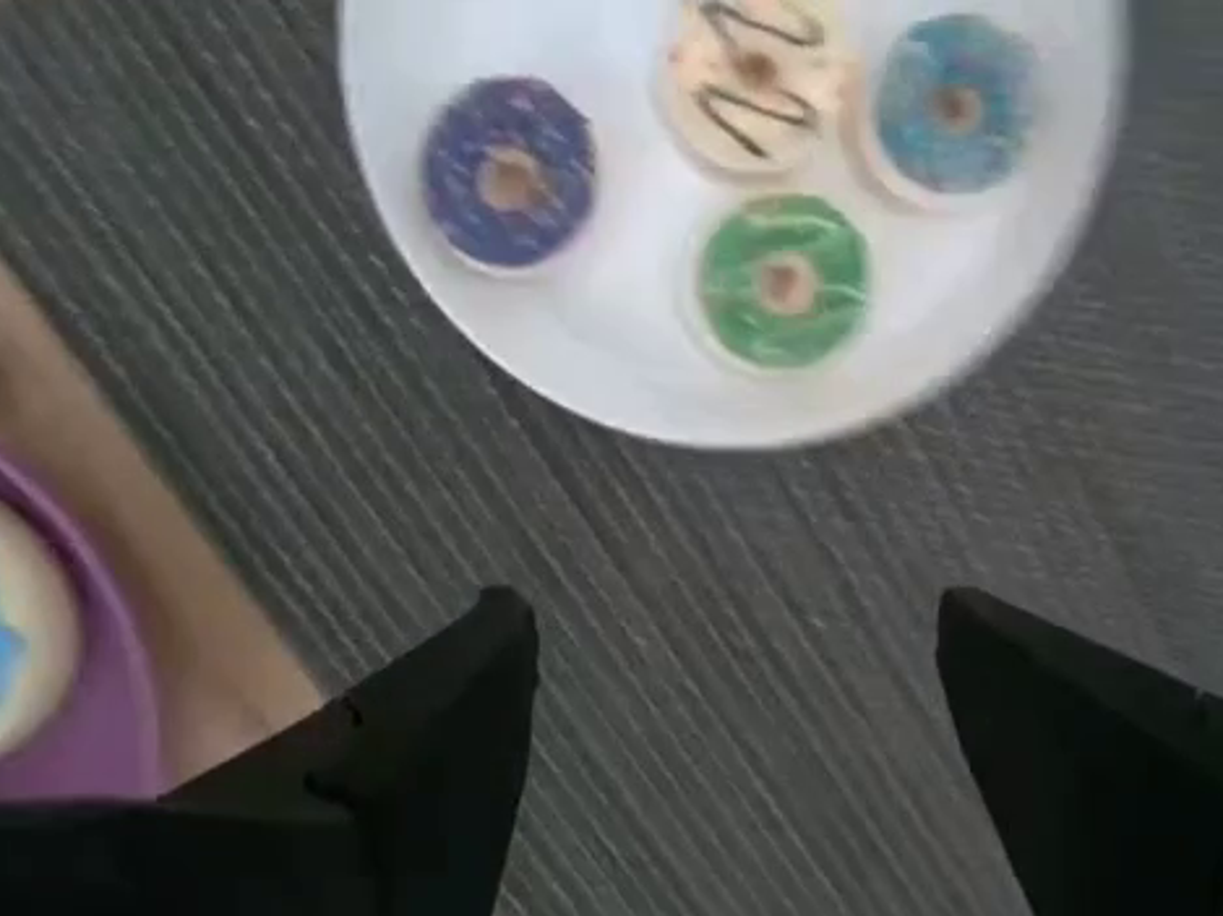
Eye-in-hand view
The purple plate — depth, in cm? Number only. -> 23.1
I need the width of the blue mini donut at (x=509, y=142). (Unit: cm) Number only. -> 4.3
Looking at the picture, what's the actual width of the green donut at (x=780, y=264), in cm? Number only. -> 4.4
